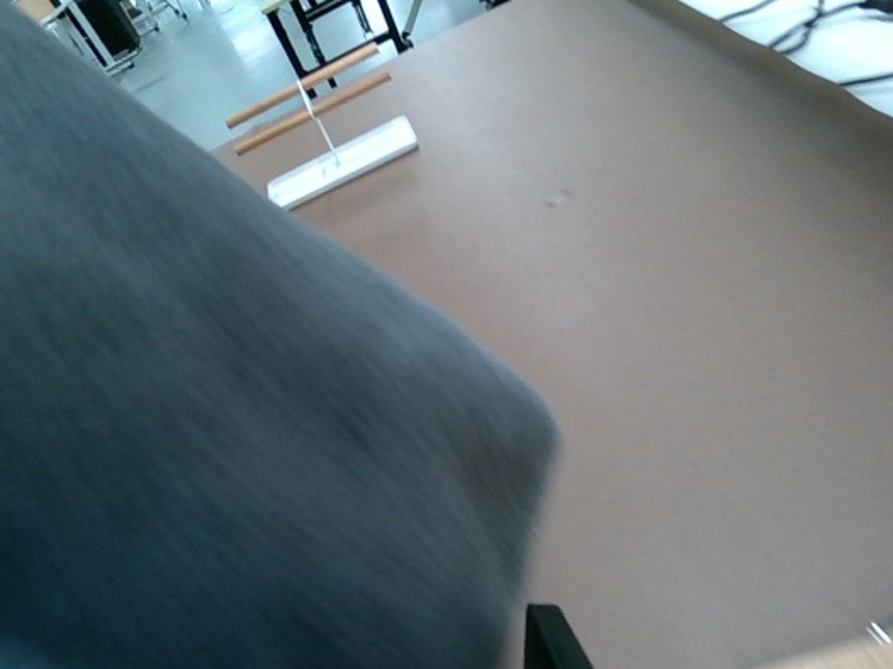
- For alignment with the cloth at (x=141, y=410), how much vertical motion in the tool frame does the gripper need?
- 6.0 centimetres up
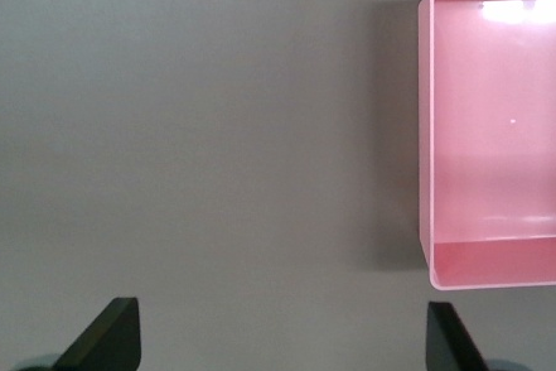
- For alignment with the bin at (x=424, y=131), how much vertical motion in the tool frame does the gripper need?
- 1.7 centimetres up
